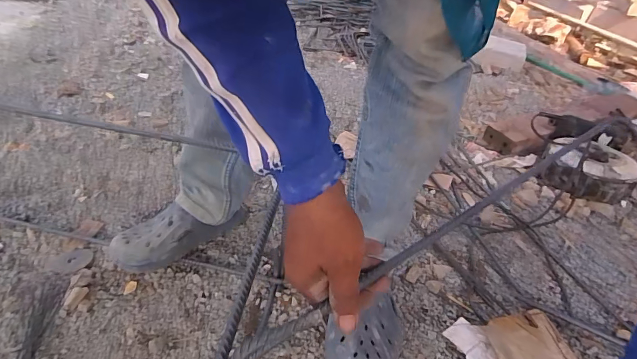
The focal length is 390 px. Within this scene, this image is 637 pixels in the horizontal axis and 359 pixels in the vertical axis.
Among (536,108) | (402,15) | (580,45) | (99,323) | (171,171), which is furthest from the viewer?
(580,45)

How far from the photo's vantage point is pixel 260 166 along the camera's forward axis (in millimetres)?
285

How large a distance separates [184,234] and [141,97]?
0.699 m

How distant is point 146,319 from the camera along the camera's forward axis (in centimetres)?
61.2

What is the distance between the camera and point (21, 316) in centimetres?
59.6

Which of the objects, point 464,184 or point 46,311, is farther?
point 464,184

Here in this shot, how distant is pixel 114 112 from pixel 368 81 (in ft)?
3.011

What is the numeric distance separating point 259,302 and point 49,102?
37.76 inches

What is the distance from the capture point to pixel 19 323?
587 millimetres

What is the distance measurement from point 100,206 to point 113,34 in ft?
3.737

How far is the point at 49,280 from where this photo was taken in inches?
25.66

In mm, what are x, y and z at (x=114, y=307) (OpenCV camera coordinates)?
(-336, 213, 622)

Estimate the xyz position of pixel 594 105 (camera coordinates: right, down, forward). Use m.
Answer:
(0.929, -0.247, 1.323)

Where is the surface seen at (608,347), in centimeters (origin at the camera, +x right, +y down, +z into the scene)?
(48.1, 27.9, 62.7)

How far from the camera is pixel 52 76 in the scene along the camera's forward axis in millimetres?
1280

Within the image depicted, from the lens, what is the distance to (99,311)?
2.015 ft

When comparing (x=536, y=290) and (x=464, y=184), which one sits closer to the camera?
(x=536, y=290)

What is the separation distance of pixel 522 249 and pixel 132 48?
151.6 cm

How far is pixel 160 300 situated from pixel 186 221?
0.143 meters

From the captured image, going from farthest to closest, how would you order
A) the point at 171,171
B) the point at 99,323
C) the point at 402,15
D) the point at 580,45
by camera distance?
the point at 580,45 → the point at 171,171 → the point at 99,323 → the point at 402,15

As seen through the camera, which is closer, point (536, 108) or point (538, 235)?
point (538, 235)

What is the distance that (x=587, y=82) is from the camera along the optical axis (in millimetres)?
1537

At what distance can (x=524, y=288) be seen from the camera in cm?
71.7
